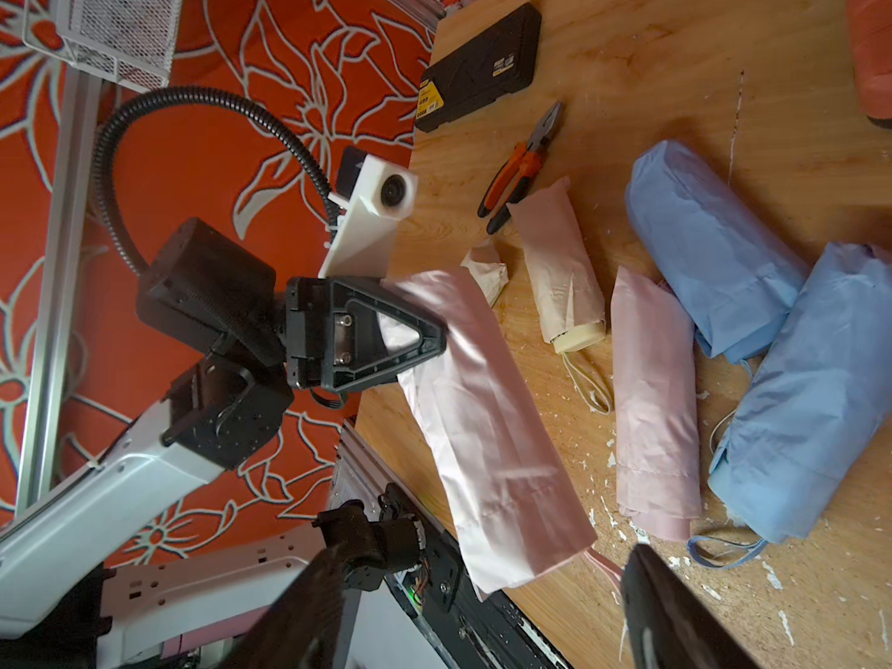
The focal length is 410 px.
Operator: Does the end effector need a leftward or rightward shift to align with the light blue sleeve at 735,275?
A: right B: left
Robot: A
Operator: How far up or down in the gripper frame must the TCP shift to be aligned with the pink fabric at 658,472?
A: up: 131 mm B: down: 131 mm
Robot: B
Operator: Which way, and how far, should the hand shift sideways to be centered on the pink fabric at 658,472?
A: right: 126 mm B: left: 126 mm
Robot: A
